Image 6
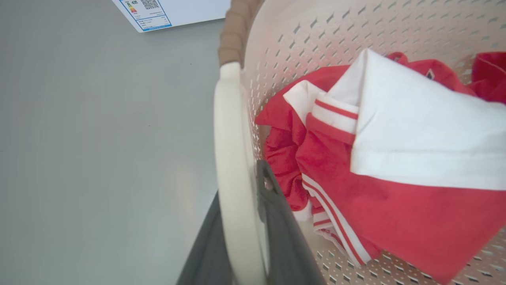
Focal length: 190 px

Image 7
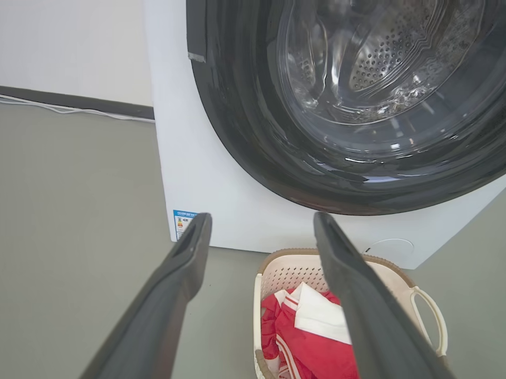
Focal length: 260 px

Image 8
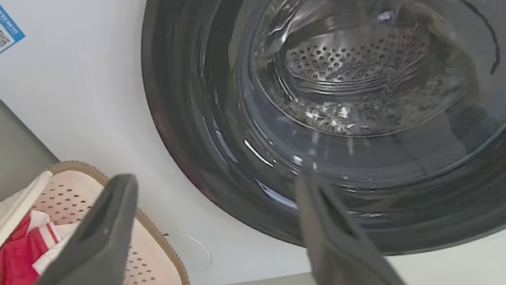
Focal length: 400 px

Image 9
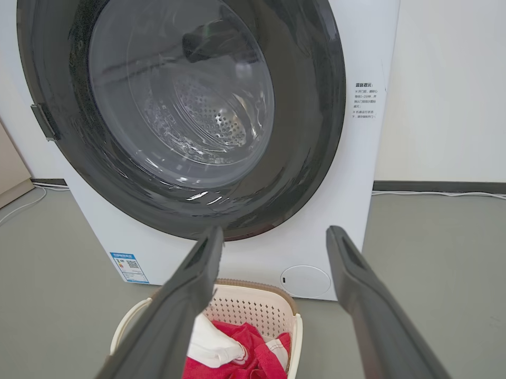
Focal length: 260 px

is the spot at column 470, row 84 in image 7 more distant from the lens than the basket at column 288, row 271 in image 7 No
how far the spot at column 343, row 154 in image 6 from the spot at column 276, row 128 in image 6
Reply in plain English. Estimated: 6.0 cm.
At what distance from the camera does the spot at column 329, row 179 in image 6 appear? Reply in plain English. Somewhere near 13.8 cm.
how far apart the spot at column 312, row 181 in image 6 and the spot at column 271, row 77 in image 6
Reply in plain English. The distance is about 8.9 cm.
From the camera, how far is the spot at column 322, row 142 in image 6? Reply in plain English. Roughly 14.0 cm from the viewpoint.
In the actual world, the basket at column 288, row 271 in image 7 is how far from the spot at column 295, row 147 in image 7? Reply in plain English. Close to 24.2 cm.
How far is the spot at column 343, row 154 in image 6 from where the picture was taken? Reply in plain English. About 13.2 cm from the camera.
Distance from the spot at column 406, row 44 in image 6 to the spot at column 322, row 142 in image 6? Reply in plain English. Somewhere around 13.3 cm.
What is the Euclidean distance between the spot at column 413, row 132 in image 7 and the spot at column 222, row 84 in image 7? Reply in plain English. About 28.9 cm, straight-line.
